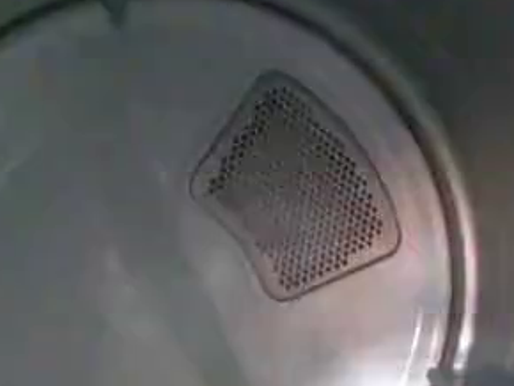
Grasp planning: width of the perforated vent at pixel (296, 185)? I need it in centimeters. Approximately 15.9 centimeters.
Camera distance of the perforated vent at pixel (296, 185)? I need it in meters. Approximately 0.605 meters.
